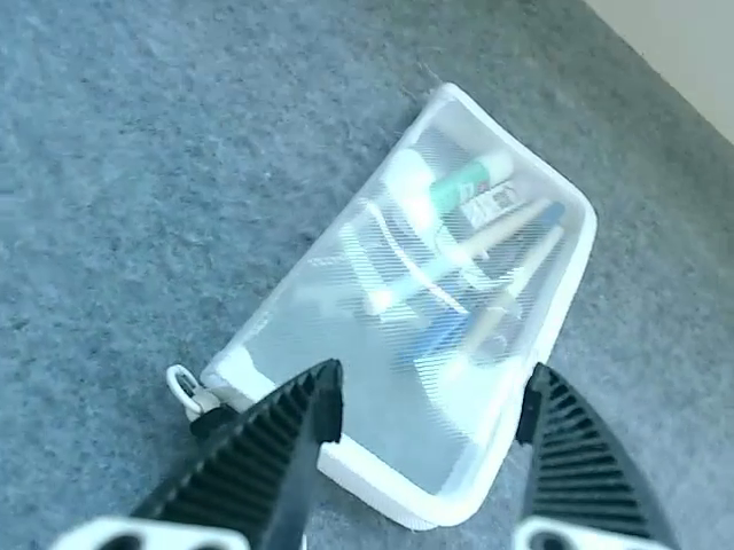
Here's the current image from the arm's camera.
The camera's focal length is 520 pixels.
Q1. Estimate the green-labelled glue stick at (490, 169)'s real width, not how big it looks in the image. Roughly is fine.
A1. 2 cm

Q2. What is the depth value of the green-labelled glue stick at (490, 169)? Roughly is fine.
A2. 30 cm

